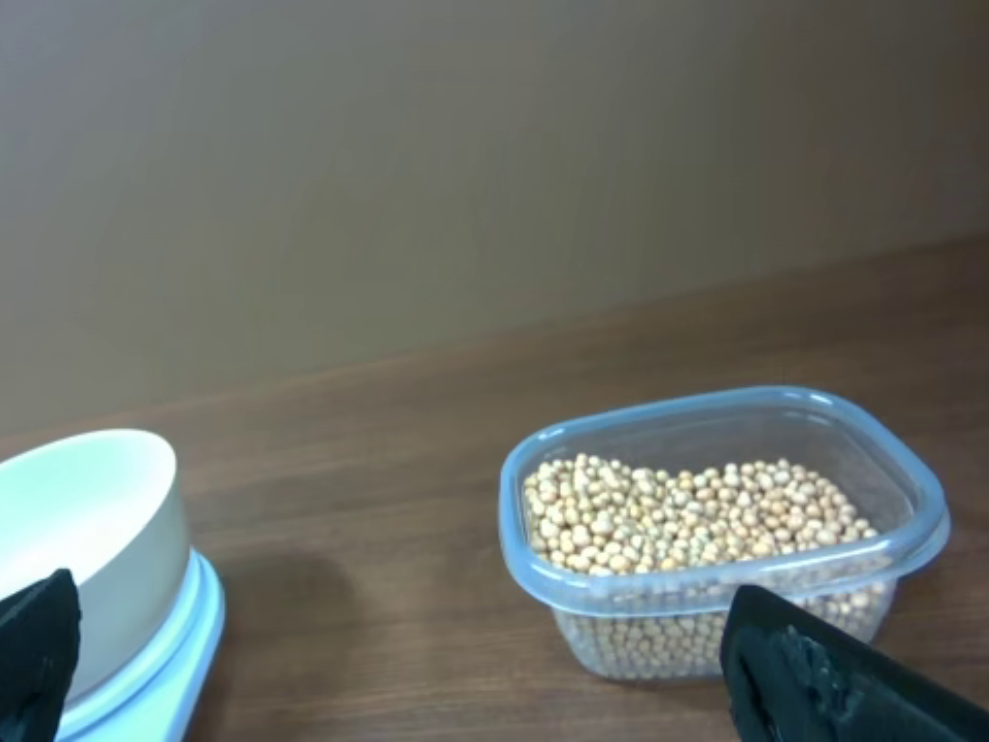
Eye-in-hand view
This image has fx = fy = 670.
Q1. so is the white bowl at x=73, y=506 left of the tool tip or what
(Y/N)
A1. Y

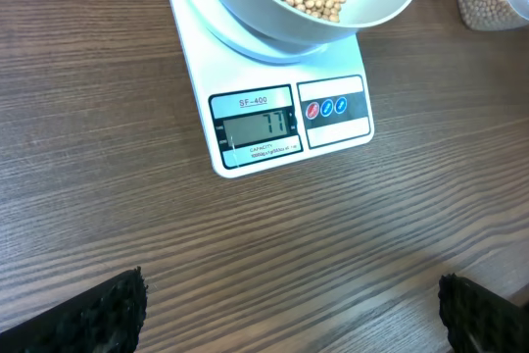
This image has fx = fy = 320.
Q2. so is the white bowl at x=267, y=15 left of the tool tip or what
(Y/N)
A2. Y

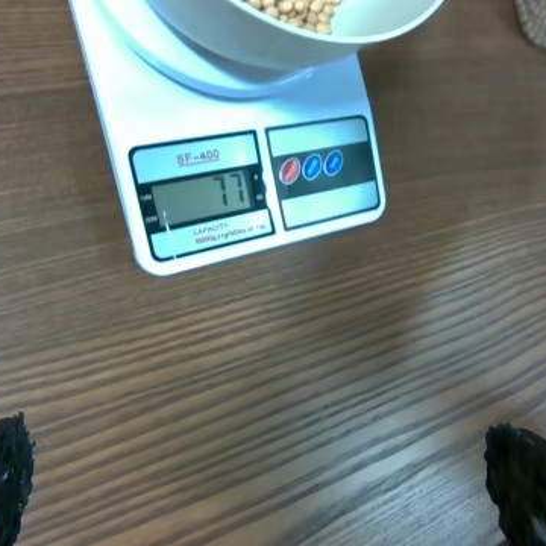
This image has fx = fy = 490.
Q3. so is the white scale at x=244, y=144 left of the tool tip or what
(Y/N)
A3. Y

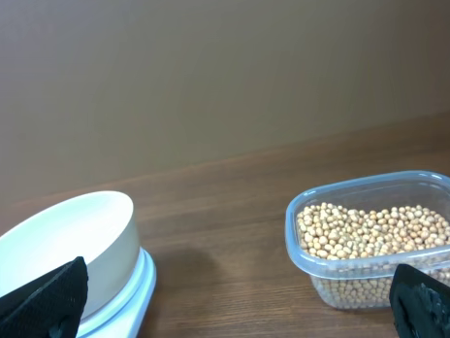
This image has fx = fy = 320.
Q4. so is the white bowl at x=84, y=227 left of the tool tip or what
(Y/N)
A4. Y

